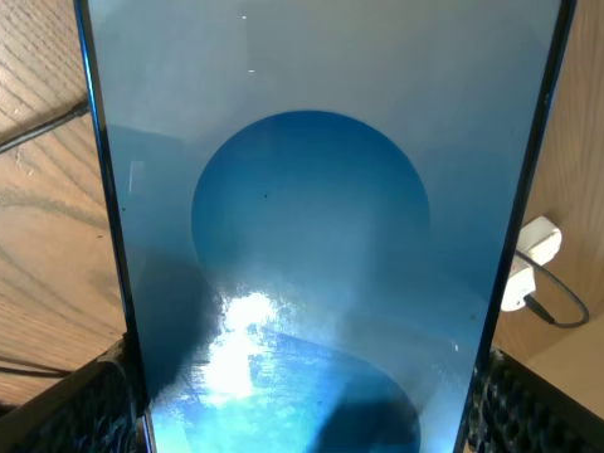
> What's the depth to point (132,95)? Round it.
7 centimetres
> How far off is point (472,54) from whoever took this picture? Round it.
7 centimetres
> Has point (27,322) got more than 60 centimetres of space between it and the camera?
no
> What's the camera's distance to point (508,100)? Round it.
7 centimetres
